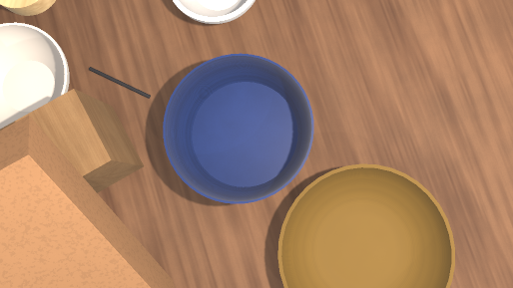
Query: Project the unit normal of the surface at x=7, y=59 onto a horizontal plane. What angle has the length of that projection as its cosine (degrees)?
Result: 45 degrees
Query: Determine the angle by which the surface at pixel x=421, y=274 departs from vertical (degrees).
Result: 50 degrees
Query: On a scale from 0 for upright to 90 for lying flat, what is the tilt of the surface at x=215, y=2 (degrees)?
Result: 90 degrees
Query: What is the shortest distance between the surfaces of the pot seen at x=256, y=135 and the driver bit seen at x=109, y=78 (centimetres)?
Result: 4.2 cm
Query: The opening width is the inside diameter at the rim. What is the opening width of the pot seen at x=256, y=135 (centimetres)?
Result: 11.7 cm
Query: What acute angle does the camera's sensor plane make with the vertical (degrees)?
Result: 83 degrees
